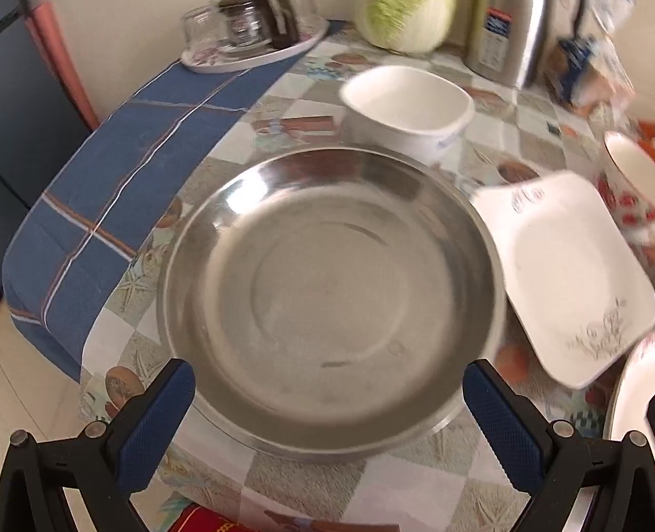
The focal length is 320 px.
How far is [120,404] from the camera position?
0.564ft

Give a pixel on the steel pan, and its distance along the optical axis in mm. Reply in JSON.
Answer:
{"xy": [329, 288], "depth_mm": 213}

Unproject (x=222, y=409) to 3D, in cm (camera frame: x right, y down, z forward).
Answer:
(-5.8, 7.8, 15.3)

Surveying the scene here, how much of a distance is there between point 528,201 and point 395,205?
0.414 feet

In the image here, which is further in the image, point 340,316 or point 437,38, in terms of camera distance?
point 437,38

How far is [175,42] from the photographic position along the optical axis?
652mm

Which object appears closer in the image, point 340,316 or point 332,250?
point 340,316

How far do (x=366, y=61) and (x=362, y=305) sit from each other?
34.4 cm

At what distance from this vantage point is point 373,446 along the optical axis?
14.6cm

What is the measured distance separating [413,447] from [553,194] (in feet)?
0.82

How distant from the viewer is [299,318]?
0.20 m

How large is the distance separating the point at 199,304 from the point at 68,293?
0.14 meters

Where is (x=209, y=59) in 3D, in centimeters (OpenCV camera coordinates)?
(-17.9, -31.5, 38.2)

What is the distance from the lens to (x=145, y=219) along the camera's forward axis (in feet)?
0.80

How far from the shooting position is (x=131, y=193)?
0.850 ft

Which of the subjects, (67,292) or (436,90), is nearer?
(67,292)

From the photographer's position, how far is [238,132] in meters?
0.29

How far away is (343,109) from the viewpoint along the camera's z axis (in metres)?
0.31
